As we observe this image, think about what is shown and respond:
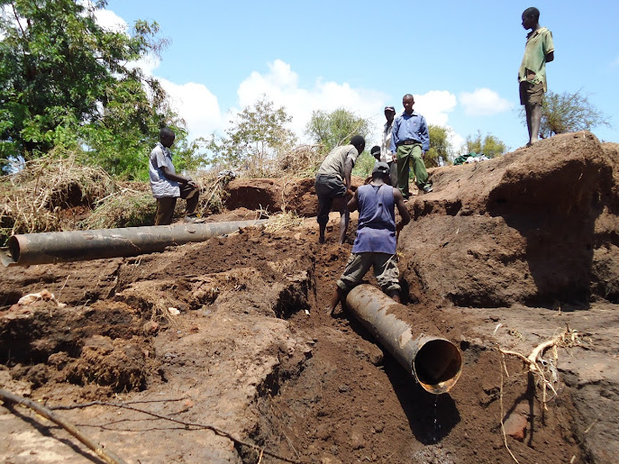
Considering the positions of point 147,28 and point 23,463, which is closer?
point 23,463

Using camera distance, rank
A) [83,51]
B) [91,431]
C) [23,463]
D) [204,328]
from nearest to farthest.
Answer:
[23,463], [91,431], [204,328], [83,51]

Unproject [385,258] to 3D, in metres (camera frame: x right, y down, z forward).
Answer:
(0.84, 0.29, 5.32)

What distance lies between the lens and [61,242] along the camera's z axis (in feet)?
19.0

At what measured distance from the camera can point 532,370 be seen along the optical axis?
383cm

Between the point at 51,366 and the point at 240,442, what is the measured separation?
167 cm

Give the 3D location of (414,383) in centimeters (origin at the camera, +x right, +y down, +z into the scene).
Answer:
(98, 141, 447)

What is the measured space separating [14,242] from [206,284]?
2.50 metres

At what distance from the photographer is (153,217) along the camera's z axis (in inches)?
357

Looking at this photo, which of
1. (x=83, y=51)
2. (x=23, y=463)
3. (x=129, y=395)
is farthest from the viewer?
(x=83, y=51)

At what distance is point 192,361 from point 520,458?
2627 millimetres

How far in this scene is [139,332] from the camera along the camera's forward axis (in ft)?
13.5

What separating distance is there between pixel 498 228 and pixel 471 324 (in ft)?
3.72

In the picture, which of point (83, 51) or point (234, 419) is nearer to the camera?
point (234, 419)

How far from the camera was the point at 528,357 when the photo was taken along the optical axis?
3938 millimetres

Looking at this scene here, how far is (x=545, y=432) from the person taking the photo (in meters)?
3.74

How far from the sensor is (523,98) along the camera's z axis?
5.90m

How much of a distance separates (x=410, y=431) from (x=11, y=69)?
14142 mm

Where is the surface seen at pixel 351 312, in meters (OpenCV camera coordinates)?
(0.47, 0.89, 5.33)

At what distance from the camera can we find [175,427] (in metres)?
3.07

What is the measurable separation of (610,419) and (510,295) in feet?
5.00

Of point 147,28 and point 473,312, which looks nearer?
point 473,312

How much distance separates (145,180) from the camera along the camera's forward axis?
11445mm
